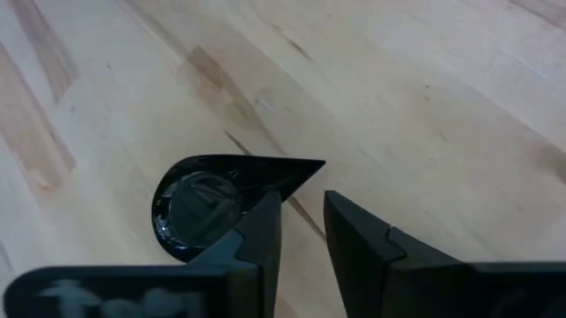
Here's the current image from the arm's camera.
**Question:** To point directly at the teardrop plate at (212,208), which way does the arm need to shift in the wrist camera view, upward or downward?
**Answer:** down

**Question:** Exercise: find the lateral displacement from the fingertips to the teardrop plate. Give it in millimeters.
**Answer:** left by 42

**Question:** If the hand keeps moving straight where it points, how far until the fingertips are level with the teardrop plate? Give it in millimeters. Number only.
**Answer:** 18

